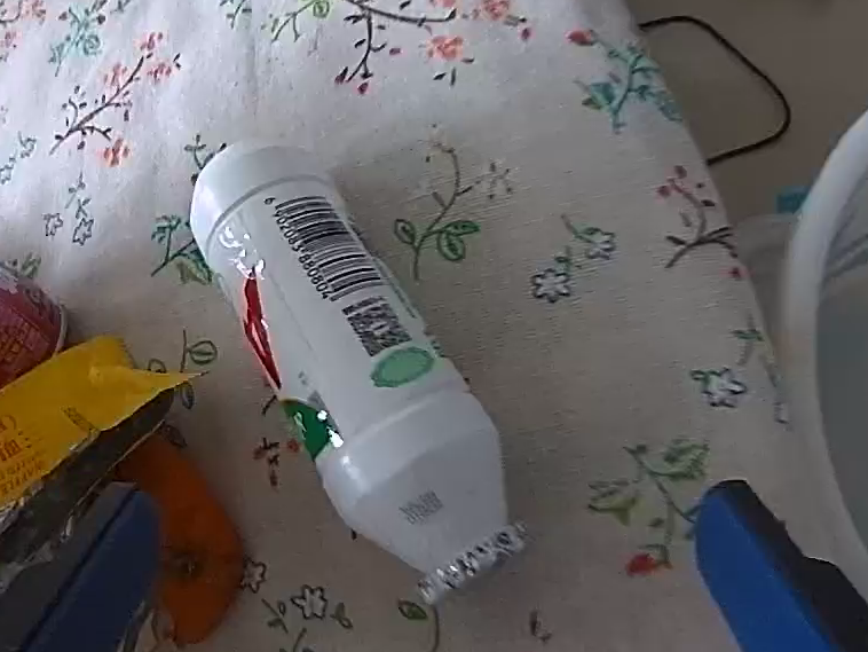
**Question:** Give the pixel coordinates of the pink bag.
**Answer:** I can't spot any pink bag.

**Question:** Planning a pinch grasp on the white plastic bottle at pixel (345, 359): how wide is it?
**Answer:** 3.2 cm

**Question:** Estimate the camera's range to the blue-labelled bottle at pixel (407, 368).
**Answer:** I can't answer that: there isn't a blue-labelled bottle in the photo.

